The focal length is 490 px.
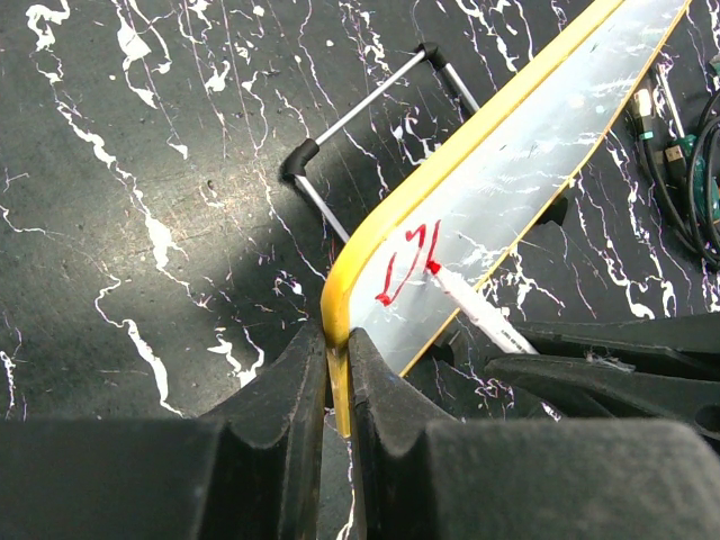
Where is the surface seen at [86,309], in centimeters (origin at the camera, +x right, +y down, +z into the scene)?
(-14.2, 2.1, 24.6)

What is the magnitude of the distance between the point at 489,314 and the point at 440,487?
15.9cm

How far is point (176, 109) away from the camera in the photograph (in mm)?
272

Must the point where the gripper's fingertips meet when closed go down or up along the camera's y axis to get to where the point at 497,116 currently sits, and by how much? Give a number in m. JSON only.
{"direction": "up", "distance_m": 0.058}

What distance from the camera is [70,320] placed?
0.243 metres

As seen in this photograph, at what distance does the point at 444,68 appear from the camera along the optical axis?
357 millimetres

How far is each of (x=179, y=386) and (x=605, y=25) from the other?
0.252 m

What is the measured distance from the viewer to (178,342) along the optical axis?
0.266 meters

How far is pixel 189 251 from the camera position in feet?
0.891

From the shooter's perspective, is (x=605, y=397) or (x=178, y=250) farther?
(x=178, y=250)

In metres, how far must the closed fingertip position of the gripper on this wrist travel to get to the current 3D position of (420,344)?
0.145

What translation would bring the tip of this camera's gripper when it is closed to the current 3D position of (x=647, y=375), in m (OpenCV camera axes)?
(0.103, 0.016, 0.014)

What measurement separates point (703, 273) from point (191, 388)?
1.643 ft

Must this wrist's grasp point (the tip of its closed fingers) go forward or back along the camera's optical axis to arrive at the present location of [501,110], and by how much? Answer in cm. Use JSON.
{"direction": "back", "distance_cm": 2.4}

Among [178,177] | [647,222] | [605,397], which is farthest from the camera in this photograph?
[647,222]

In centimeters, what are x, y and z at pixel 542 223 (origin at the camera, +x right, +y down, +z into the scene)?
(14.6, -3.7, 39.5)

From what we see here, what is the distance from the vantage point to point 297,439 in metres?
0.064

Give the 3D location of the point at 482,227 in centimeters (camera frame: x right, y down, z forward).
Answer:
(5.2, -1.8, 20.8)

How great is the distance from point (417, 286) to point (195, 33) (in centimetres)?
21.1

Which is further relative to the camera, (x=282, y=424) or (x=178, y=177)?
(x=178, y=177)

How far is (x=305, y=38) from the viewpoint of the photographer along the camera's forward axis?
311 mm

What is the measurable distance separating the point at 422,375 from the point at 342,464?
0.080 meters

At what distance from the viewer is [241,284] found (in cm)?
28.4

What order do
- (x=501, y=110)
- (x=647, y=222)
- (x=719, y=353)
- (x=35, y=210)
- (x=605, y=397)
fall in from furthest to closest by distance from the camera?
(x=647, y=222) > (x=35, y=210) > (x=605, y=397) > (x=719, y=353) > (x=501, y=110)

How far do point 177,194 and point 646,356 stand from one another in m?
0.237

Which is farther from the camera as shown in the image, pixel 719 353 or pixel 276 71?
pixel 276 71

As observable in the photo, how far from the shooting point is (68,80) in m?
0.247
